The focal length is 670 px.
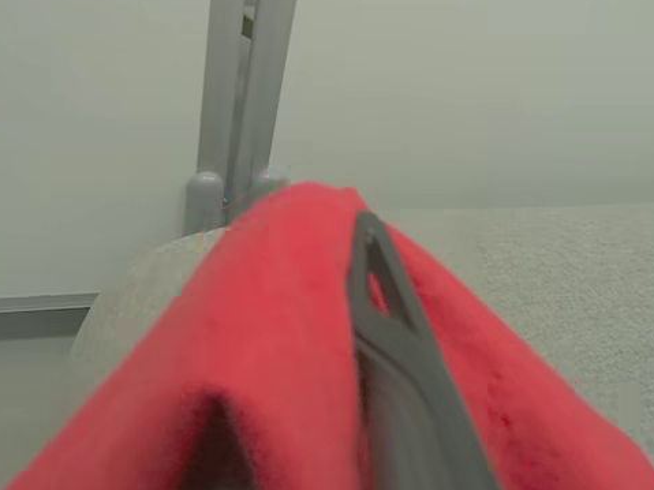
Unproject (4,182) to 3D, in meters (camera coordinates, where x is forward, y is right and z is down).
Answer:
(0.666, -0.329, -0.065)

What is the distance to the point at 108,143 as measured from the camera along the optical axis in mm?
676

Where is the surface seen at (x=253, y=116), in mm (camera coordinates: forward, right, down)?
(704, -78, -139)

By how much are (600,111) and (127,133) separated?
1.841ft

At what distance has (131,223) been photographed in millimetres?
734

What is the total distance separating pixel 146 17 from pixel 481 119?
394mm

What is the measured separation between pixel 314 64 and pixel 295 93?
0.120ft

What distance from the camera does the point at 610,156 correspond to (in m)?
0.86

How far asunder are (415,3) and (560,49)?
0.19 meters

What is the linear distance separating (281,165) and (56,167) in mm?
238

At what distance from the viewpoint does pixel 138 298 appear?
420mm

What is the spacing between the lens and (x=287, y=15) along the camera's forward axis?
0.65 m

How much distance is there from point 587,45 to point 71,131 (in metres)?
0.58

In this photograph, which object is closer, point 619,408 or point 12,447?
point 619,408

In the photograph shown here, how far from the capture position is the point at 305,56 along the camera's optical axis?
2.230 feet

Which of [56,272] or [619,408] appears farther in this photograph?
[56,272]

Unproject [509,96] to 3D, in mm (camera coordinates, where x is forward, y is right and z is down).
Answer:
(771, 214, -175)

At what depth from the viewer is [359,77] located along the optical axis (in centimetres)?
70.8

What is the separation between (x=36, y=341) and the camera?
0.80 m

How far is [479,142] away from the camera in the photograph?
0.80 meters
